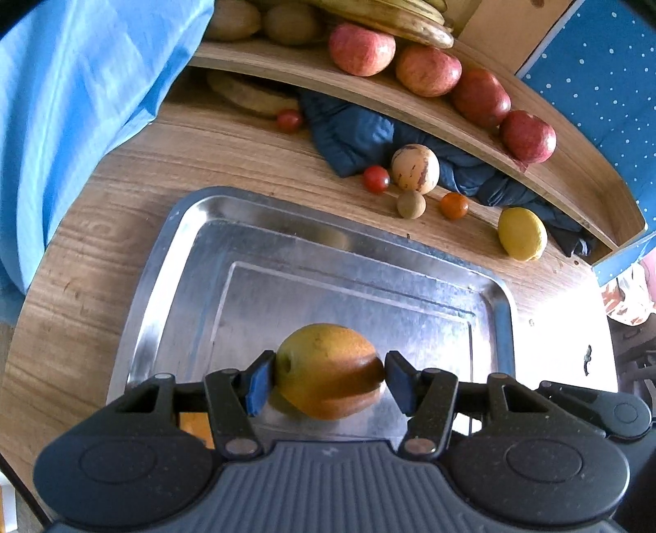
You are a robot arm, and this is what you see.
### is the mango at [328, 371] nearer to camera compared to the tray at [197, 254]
yes

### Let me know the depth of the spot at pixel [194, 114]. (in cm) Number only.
25.1

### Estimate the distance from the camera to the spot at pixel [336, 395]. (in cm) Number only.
12.7

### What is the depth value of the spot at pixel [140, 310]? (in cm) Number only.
15.7

